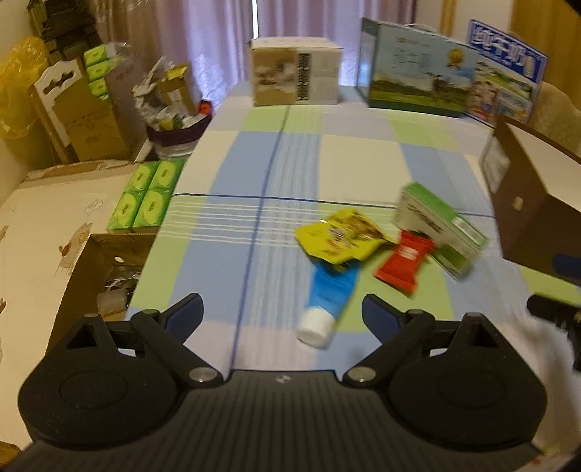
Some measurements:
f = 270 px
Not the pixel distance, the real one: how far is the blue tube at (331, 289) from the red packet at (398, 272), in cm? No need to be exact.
7
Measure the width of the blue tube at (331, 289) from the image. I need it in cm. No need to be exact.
3
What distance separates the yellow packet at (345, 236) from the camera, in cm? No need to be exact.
28
